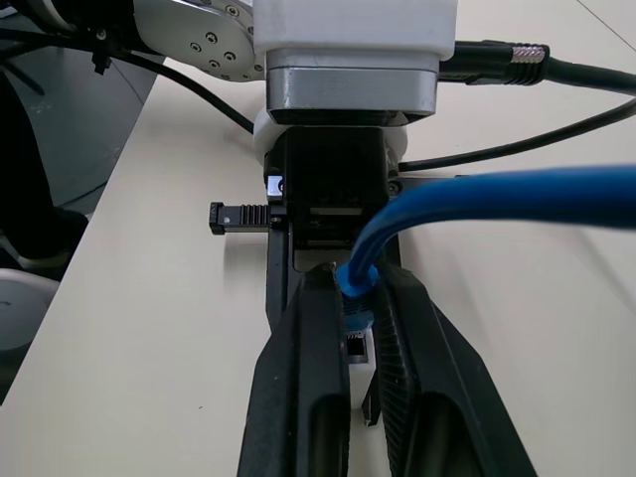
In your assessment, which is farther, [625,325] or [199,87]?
[199,87]

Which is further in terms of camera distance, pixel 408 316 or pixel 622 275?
pixel 622 275

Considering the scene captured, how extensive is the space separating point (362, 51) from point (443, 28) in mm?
16

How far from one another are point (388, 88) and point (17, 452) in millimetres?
174

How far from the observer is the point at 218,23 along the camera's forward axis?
6.84 inches

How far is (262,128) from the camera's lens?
138mm

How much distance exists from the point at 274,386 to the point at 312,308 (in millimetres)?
16

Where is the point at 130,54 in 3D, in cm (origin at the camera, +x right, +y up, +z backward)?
(-10.0, 10.1, -21.3)

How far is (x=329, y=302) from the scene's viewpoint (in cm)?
7.4

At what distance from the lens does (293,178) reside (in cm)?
12.5

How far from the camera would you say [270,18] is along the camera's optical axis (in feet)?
0.246

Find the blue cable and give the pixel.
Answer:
(517, 194)

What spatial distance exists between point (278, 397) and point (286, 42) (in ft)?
0.212

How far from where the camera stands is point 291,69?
78mm

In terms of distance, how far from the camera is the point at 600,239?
0.201 metres

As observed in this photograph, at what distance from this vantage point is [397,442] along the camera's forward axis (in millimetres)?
67

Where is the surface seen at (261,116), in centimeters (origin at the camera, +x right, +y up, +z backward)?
(-1.8, 4.4, -14.1)

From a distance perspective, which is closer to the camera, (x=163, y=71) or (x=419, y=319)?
(x=419, y=319)
